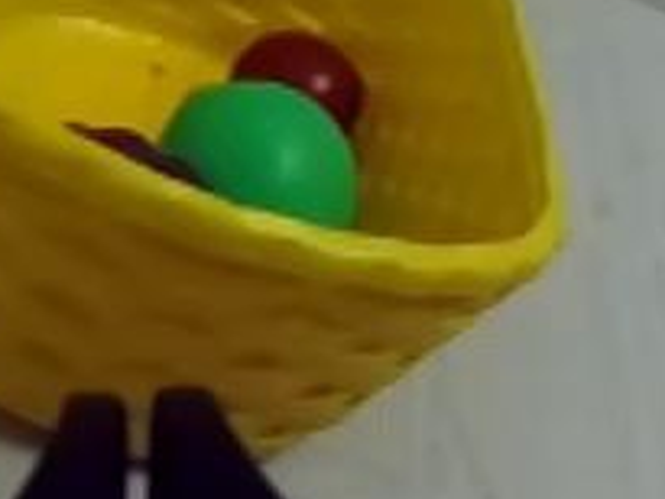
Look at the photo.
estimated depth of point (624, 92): 56.1 centimetres.
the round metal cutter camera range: Not found.
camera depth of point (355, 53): 44.9 centimetres.
